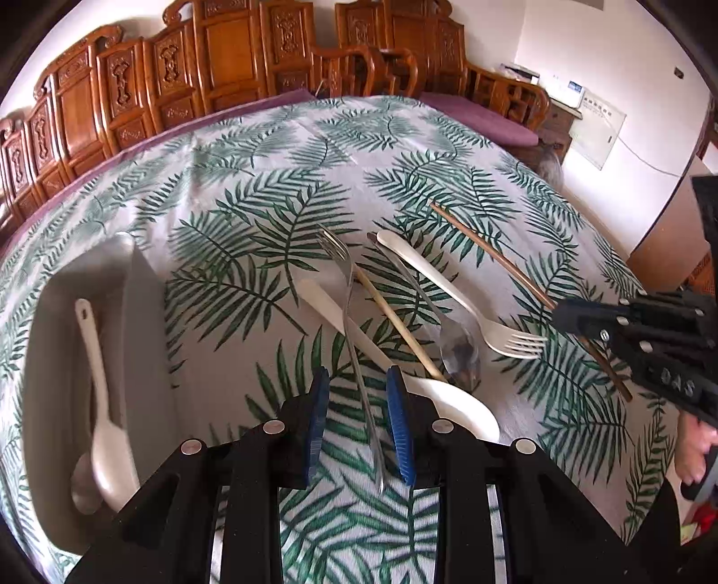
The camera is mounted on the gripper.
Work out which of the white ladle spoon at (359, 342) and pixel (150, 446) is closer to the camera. pixel (150, 446)
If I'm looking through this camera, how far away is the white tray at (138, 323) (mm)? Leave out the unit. 122
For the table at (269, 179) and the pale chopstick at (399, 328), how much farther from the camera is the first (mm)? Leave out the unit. 95
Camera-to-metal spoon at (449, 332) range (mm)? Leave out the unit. 174
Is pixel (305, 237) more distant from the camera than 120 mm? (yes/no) Yes
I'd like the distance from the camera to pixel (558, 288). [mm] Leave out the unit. 206
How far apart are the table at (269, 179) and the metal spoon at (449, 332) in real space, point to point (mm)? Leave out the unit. 237
